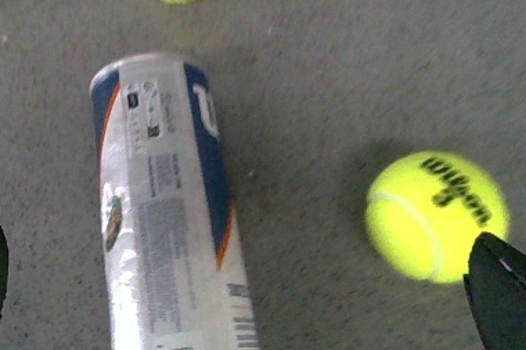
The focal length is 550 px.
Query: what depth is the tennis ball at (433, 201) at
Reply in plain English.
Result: About 26.3 cm from the camera.
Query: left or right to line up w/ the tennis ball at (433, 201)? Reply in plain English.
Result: Right.
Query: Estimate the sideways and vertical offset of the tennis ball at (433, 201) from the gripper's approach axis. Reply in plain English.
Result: It's 11.2 cm right and 9.5 cm down.
